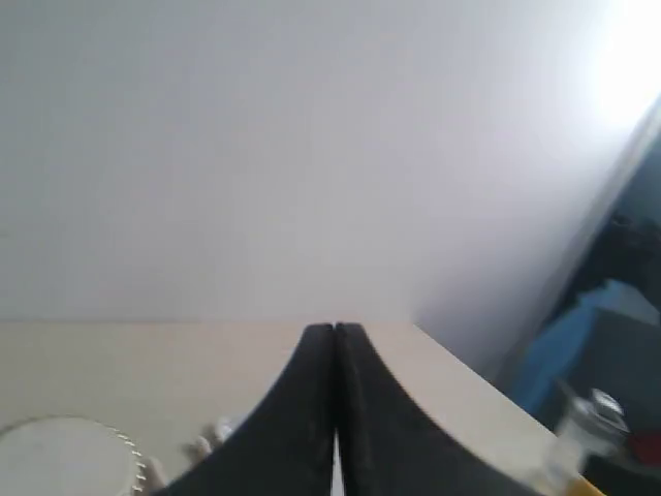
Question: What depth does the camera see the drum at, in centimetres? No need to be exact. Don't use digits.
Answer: Thirty-eight centimetres

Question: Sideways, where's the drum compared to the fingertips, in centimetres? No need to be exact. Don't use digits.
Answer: Left by twenty-one centimetres

